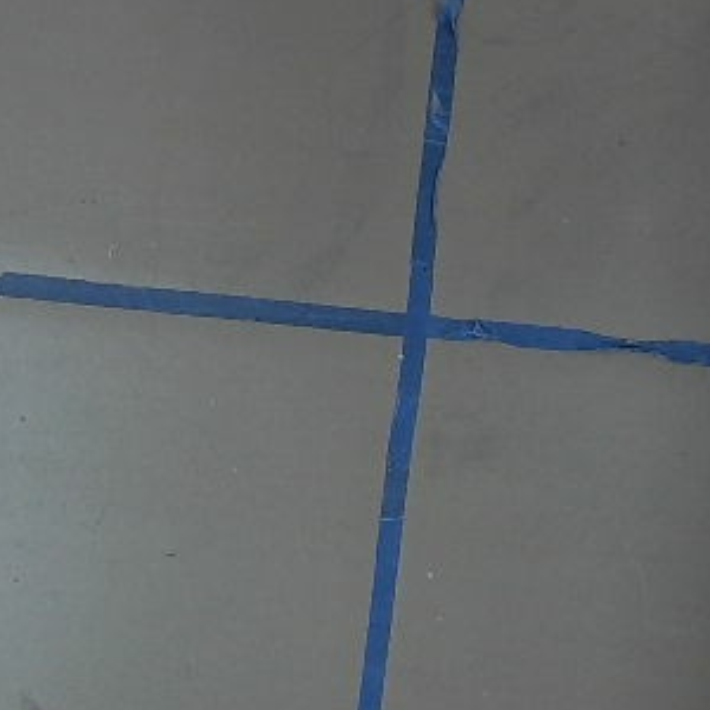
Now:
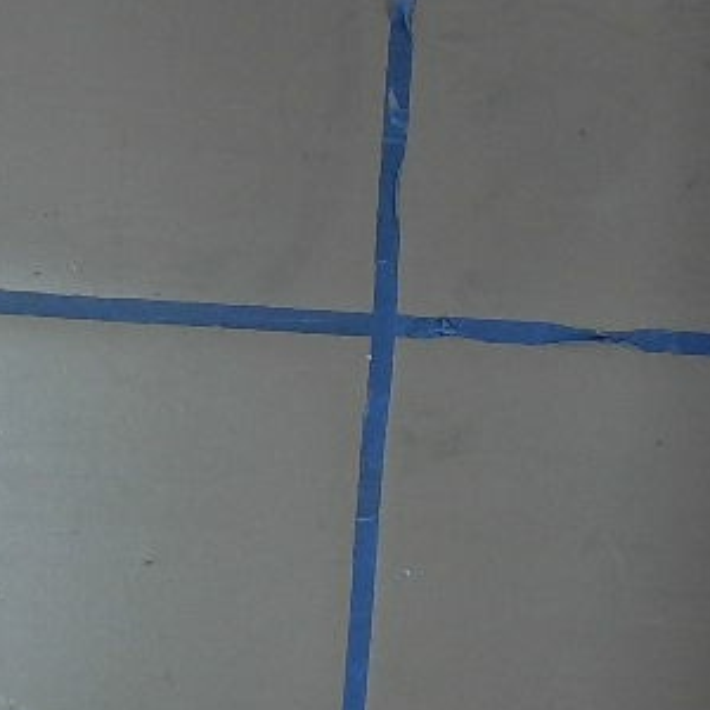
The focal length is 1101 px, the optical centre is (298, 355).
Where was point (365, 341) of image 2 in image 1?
[397, 341]
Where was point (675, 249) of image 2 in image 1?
[708, 262]
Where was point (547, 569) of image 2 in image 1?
[568, 575]
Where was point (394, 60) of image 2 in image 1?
[438, 62]
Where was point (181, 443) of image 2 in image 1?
[209, 436]
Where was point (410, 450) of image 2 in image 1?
[437, 452]
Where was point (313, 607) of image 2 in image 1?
[334, 605]
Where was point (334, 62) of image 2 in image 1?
[379, 62]
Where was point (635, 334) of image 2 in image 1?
[665, 345]
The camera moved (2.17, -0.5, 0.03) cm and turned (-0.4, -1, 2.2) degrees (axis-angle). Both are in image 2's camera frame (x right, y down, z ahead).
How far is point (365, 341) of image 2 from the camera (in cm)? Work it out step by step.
In image 1: (397, 341)
Lens distortion: small
With the camera's turn undone = (397, 341) rotated by (0.4, 1, -2.2) degrees = (416, 329)
Parallax in x = 416 - 365 = 51 px
Pixels from centre = 416 - 298 = 118 px
Depth = (focal length × move right - pixels from centre × move ahead) / parallax = (1101 × 2.17 - 118 × 0.03) / 51 = (2389.17 - 3.54) / 51 = 2385.63 / 51 = 46.8 cm
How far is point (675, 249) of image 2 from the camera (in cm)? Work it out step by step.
In image 1: (708, 262)
Lens distortion: small
With the camera's turn undone = (708, 262) rotated by (0.4, 1, -2.2) degrees = (726, 237)
Parallax in x = 726 - 675 = 51 px
Pixels from centre = 726 - 298 = 428 px
Depth = (focal length × move right - pixels from centre × move ahead) / parallax = (1101 × 2.17 - 428 × 0.03) / 51 = (2389.17 - 12.84) / 51 = 2376.33 / 51 = 46.6 cm
